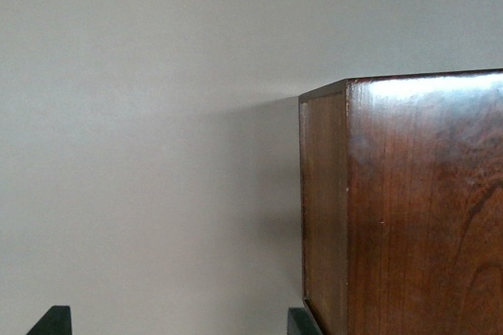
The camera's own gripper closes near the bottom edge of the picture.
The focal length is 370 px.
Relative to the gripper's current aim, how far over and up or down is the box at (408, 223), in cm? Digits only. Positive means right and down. [23.0, -0.5]
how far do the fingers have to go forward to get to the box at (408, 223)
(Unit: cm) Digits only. 22.7
